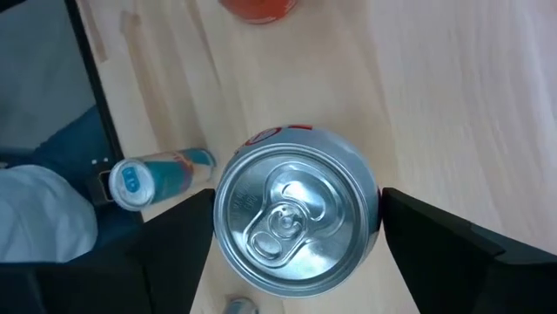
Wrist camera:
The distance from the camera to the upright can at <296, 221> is 3.8 in.
